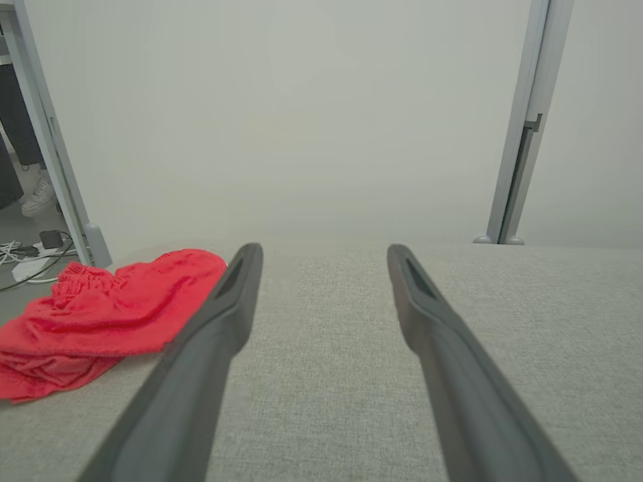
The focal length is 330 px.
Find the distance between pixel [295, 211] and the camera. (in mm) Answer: 757 millimetres
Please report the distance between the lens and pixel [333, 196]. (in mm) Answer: 726 millimetres
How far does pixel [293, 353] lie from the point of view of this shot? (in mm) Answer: 267 millimetres
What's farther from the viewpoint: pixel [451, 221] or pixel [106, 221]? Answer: Pixel [106, 221]
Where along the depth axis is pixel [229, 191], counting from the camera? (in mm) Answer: 759 millimetres
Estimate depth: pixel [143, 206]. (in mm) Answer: 814 millimetres
